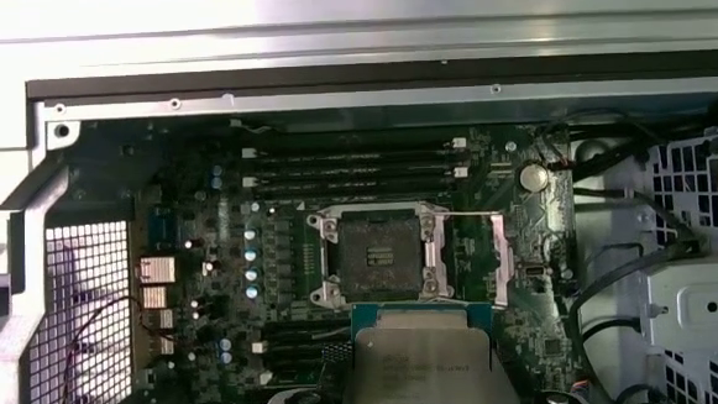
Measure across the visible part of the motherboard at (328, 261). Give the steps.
True span ≈ 30.0 cm
Opposite edges: (141, 261), (575, 261)
Apparent span = 575 - 141 = 434 px
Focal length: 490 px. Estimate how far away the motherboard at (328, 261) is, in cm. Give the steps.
Distance from the camera = focal length * true span / apparent span = 490 * 30.0 / 434 = 33.9 cm
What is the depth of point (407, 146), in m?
0.356
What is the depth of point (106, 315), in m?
0.290
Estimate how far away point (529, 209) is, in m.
0.356
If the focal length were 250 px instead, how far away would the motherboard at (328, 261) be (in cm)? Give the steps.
Distance from the camera = focal length * true span / apparent span = 250 * 30.0 / 434 = 17.3 cm
